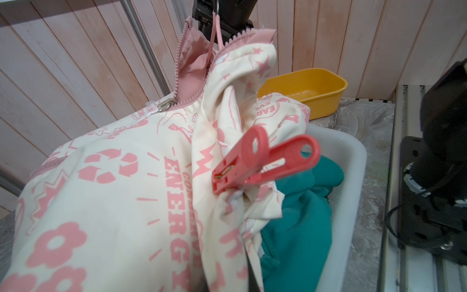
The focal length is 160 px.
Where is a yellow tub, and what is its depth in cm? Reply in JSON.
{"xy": [315, 88], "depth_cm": 47.1}
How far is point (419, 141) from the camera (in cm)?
29.2
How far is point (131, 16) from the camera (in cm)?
36.8
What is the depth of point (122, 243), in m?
0.07
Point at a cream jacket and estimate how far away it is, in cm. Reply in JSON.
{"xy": [113, 202], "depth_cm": 7.8}
